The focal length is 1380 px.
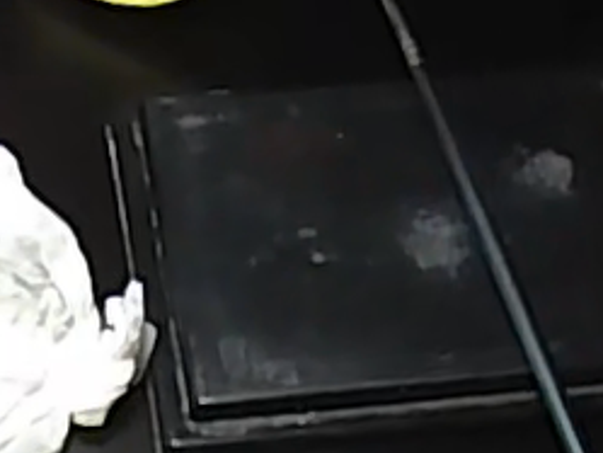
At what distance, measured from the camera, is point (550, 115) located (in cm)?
33.0

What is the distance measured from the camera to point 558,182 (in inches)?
12.43

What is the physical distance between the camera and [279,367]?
0.905 feet

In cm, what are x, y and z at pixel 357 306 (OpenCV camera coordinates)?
(1.1, 1.7, 28.9)

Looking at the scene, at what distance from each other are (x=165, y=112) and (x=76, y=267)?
0.049 meters

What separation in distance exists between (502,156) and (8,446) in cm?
13.0

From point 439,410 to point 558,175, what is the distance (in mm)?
67

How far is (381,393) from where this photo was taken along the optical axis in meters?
0.279

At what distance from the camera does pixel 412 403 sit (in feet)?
0.922

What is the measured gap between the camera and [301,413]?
0.276 meters

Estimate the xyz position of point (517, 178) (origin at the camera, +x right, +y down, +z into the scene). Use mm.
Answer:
(47, -11, 315)

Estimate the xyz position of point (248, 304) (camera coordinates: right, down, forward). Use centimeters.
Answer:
(-1.1, 1.6, 28.5)

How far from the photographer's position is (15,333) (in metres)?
0.275

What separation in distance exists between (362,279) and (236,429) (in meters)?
0.044

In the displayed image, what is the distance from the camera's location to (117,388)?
27.0 cm

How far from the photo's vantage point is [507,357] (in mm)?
283
